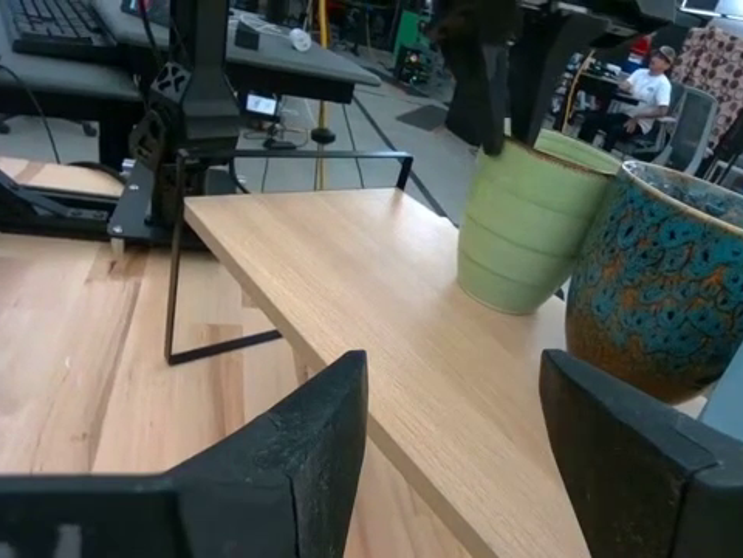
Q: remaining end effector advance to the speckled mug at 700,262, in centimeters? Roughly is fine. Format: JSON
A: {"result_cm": 10}
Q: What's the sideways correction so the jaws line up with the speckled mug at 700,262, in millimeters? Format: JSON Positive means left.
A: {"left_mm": -108}
